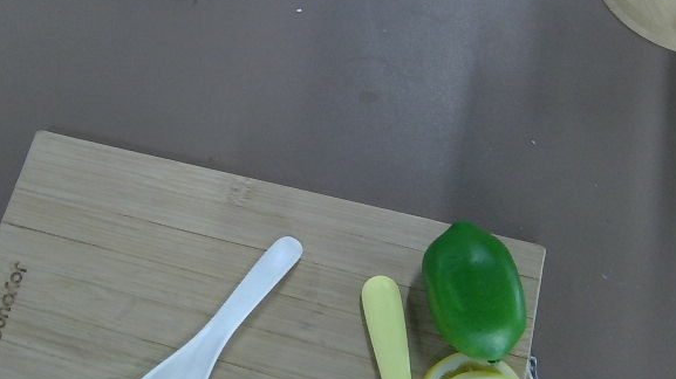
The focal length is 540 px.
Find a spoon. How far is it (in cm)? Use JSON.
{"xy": [381, 295], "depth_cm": 31.1}
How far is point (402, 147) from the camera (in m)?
0.355
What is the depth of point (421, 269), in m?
0.320
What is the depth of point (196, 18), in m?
0.388
